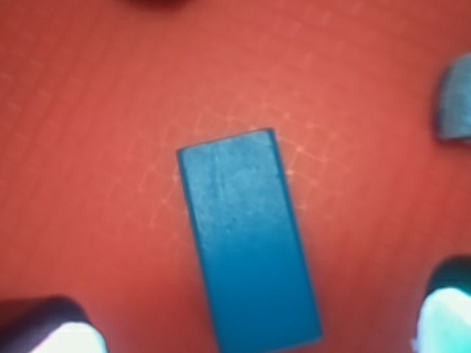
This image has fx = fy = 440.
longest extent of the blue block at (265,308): 6.0 cm
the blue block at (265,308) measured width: 2.7 cm
